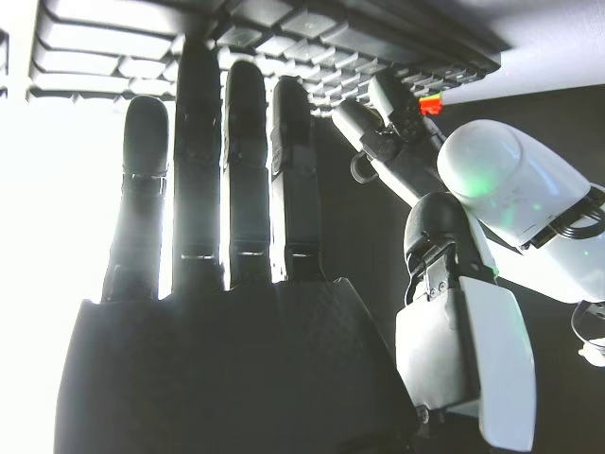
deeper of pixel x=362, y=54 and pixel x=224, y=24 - Pixel x=362, y=54
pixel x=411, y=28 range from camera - 14cm
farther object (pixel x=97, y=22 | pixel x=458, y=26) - Pixel x=458, y=26
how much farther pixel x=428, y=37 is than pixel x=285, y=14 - 5cm
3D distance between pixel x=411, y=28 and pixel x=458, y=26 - 5cm
